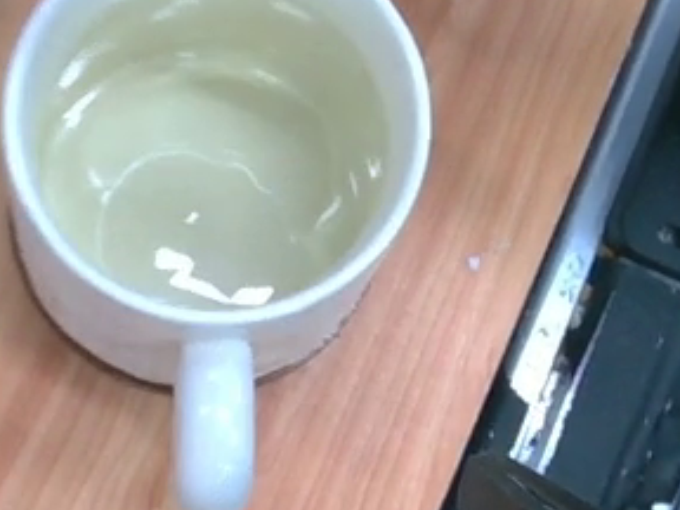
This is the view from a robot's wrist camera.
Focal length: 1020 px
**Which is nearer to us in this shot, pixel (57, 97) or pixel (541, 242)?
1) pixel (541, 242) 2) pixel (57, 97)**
2

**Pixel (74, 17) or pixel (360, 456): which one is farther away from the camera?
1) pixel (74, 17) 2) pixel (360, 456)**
2

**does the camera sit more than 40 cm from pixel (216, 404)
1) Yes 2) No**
2

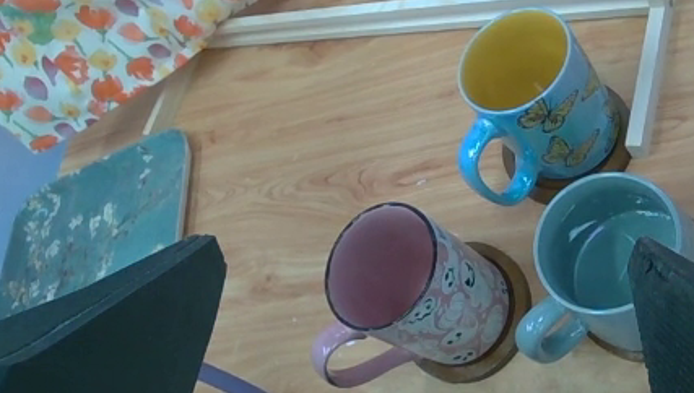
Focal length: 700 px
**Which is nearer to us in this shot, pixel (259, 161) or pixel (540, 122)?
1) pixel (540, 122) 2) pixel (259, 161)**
1

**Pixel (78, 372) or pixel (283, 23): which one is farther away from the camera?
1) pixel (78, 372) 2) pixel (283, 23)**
2

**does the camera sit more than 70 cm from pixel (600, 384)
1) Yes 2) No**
2

